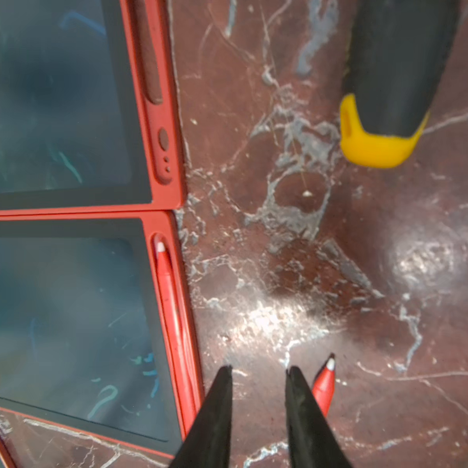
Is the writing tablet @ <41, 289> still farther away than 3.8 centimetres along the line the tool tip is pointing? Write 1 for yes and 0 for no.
1
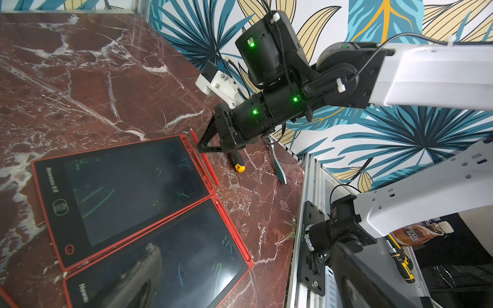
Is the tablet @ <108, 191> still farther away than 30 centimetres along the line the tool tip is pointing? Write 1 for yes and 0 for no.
0
